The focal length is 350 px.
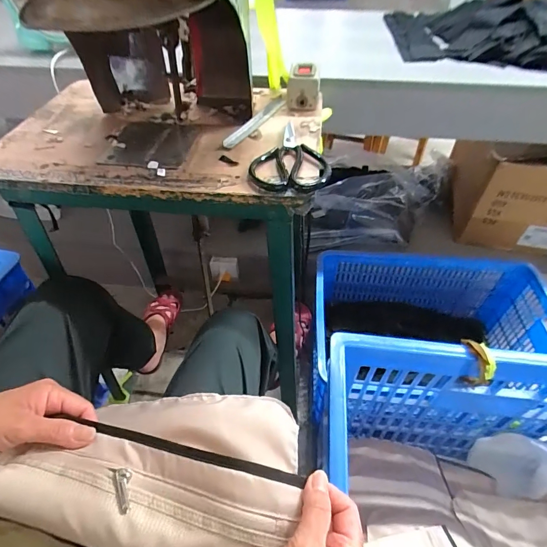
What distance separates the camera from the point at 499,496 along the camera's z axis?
798 millimetres

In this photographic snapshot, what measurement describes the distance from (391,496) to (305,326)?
423 mm

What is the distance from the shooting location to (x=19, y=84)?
80.2cm

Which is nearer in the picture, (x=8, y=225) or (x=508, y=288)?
(x=508, y=288)

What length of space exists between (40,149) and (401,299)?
97.3 centimetres

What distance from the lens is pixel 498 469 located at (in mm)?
859

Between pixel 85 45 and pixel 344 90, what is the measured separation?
487mm

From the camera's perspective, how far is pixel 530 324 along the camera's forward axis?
3.122 feet

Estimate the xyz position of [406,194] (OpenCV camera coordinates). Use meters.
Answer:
(0.438, -0.259, 1.164)

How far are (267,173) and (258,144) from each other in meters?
0.086

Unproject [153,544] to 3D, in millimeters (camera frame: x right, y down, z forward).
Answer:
(-97, 219, 288)

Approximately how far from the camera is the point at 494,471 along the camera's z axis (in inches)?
33.82

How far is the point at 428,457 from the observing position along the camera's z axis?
0.867m

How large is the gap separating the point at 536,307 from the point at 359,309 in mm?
498

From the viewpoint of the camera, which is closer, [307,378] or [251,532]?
[251,532]

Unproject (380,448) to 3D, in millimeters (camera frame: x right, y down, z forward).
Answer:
(257, 420, 852)

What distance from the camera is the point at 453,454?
87.7 centimetres

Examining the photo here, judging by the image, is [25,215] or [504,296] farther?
[504,296]

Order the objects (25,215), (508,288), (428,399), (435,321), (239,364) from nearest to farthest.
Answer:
1. (239,364)
2. (25,215)
3. (428,399)
4. (508,288)
5. (435,321)

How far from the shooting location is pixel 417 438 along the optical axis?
85.2 centimetres

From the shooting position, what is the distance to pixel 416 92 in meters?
0.735

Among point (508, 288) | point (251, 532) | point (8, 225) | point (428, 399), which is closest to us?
point (251, 532)

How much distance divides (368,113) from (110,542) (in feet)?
2.737
